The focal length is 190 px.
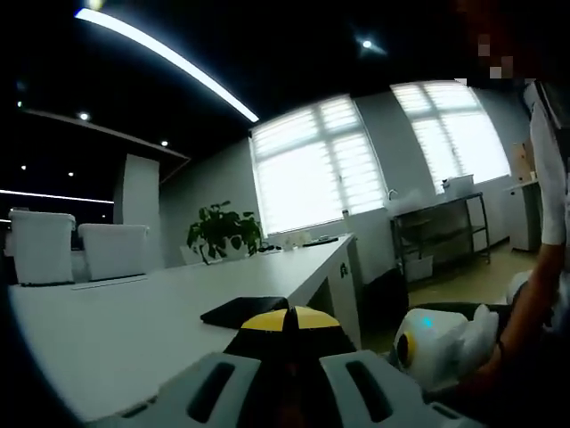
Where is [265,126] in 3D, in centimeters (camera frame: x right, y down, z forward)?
(-41.7, -152.6, 289.9)

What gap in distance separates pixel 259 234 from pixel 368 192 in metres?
1.699

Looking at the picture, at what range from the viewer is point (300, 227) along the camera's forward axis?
2.521 metres

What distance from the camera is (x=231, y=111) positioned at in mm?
2630

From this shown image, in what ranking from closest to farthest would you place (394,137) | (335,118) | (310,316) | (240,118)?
(310,316)
(394,137)
(335,118)
(240,118)

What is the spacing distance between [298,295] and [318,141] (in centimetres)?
263.4

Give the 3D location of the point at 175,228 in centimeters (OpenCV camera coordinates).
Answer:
(-245.7, 25.3, 345.8)

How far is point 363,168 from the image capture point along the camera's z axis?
2.235 metres

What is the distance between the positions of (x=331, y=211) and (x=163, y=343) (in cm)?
238.3

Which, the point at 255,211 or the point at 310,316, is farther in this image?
the point at 255,211

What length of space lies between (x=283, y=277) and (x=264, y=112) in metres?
3.208

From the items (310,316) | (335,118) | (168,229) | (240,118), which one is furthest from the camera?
(168,229)

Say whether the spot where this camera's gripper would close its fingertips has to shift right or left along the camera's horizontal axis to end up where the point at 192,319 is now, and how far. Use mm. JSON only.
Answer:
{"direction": "left", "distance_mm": 77}

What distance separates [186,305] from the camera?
164 mm

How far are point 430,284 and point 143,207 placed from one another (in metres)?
4.076

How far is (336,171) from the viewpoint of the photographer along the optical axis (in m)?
2.382

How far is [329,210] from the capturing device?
2393 mm

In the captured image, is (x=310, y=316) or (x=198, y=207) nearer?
(x=310, y=316)

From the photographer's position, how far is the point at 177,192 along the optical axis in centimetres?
355.3

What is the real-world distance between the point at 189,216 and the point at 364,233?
3.114 metres

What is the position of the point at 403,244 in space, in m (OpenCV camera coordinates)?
(1.178, 0.293, 1.705)

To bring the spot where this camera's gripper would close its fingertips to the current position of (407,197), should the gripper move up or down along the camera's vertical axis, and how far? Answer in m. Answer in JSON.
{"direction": "up", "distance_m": 0.230}

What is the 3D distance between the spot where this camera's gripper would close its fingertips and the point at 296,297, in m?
0.044

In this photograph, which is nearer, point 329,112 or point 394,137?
point 394,137

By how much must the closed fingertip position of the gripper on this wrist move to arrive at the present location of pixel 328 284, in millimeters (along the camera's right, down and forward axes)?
(70, 72, 195)

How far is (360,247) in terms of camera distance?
6.833 ft

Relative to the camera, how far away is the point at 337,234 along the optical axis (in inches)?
88.92
